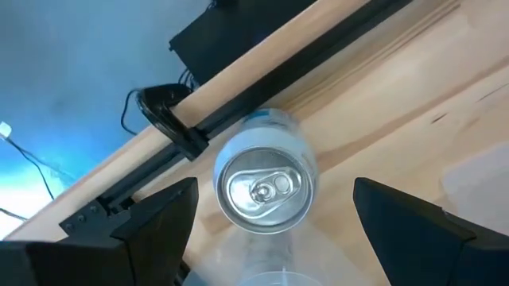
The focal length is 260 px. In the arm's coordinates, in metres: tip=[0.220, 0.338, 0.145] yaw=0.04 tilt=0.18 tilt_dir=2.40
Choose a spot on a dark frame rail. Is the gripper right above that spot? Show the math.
Dark frame rail: pixel (238, 111)
Spot straight below the gripper: (282, 168)
Error right in the picture ≈ -0.044 m
Error up in the picture ≈ 0.021 m
Picture right, in the arm's axes = (cos(yaw), sin(yaw)) = (cos(0.04), sin(0.04)) = (0.999, 0.040)
Picture up, in the arm's axes = (-sin(yaw), cos(yaw)) = (-0.040, 0.999)
Move = error right × picture right + error up × picture up = -0.044 × (0.999, 0.040) + 0.021 × (-0.040, 0.999) = (-0.045, 0.019) m
Goal = tip + move = (0.220, 0.338) + (-0.045, 0.019) = (0.175, 0.357) m
Distance to move = √((-0.045)² + 0.019²) = 0.049 m
Lined up (within 0.02 m)? 0.049 ≥ 0.02, so no
